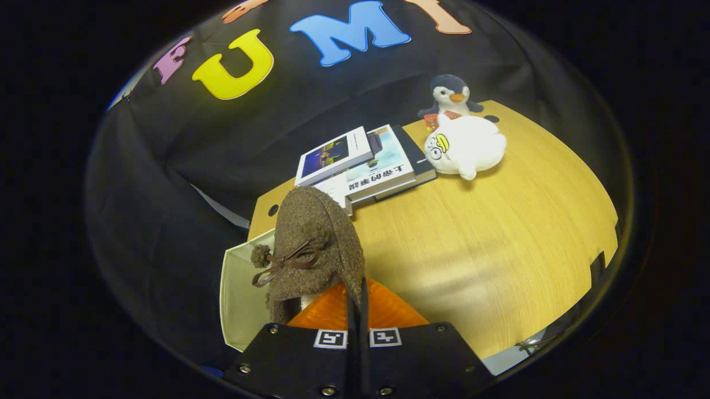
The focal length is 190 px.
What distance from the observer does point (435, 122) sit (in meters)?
0.415

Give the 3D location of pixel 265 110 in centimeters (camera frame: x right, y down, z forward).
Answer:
(-34.2, -39.7, 58.5)

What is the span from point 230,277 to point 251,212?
78.1cm

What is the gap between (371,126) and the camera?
0.708 m

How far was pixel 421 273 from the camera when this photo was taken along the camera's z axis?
30.4 cm

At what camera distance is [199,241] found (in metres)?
0.701

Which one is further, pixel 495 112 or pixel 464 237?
pixel 495 112

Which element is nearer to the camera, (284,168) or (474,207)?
(474,207)

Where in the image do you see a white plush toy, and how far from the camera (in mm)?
(464, 146), 329 mm

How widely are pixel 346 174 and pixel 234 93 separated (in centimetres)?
59.3

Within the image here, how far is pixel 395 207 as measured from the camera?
42.0 cm

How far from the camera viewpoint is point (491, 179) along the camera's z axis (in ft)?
1.125

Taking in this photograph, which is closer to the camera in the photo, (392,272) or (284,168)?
(392,272)

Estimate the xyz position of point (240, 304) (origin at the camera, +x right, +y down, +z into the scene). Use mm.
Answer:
(-247, 251, 281)

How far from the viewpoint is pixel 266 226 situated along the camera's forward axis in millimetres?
631

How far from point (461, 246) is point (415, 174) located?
0.208 metres

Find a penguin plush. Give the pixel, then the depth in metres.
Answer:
[451, 95], 0.342 metres

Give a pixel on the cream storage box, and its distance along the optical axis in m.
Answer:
[238, 298], 0.290 m

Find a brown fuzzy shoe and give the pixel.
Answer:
[316,246]

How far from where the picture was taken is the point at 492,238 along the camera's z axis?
0.276 meters

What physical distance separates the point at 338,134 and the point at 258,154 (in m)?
0.360
